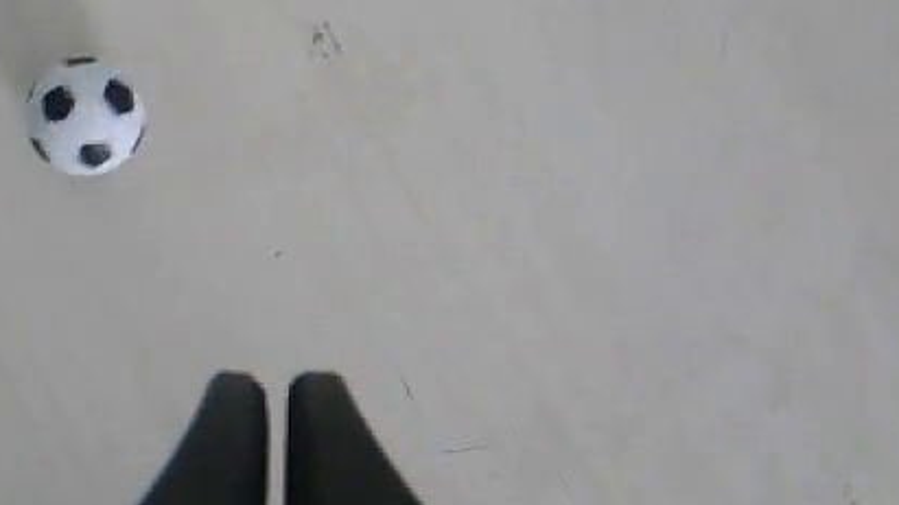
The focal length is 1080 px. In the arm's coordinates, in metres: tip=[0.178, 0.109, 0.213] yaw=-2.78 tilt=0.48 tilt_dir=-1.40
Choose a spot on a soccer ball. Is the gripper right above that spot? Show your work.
Soccer ball: at (84, 108)
Going straight down, the gripper lands at: (206, 342)
Error right in the picture ≈ -0.040 m
Error up in the picture ≈ 0.072 m
Picture right, in the arm's axes = (cos(yaw), sin(yaw)) = (cos(-2.78), sin(-2.78)) = (-0.935, -0.354)
Picture up, in the arm's axes = (-sin(yaw), cos(yaw)) = (0.354, -0.935)
Move = error right × picture right + error up × picture up = -0.040 × (-0.935, -0.354) + 0.072 × (0.354, -0.935) = (0.063, -0.053) m
New position = tip + move = (0.178, 0.109) + (0.063, -0.053) = (0.241, 0.056) m
Length of the move = √(0.063² + (-0.053)²) = 0.082 m
Lined up (within 0.02 m)? 0.082 ≥ 0.02, so no
